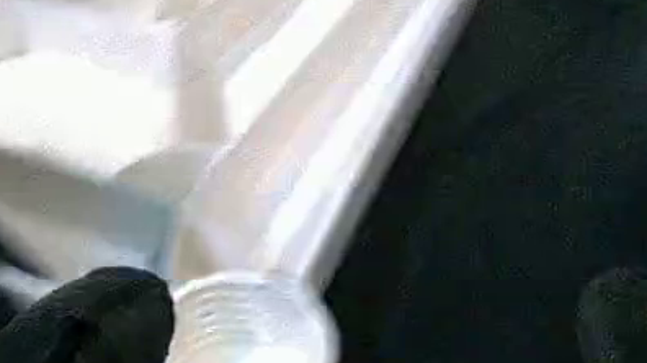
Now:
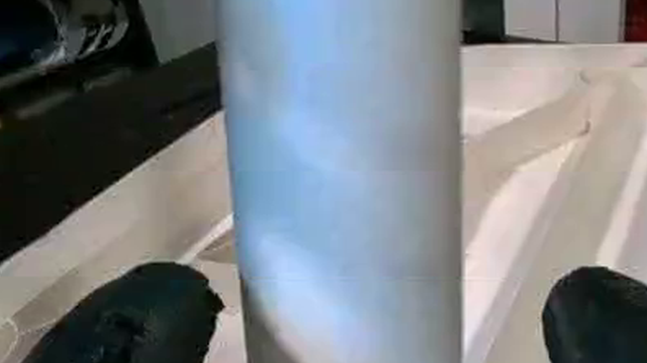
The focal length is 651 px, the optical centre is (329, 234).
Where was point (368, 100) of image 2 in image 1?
out of view
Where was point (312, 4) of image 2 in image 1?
out of view
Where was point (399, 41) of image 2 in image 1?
out of view
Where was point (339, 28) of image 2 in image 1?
out of view
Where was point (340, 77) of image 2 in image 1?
out of view
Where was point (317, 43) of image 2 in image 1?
out of view
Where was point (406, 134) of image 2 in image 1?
out of view
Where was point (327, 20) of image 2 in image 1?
out of view
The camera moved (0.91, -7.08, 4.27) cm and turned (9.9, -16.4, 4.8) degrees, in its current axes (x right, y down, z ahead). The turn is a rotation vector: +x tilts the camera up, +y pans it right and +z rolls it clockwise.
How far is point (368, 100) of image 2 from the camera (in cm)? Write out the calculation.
Same point in image 1: out of view, so can't triangulate
Estimated depth: about 8.8 cm
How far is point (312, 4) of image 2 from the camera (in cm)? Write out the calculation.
Same point in image 1: out of view, so can't triangulate
Estimated depth: about 8.8 cm
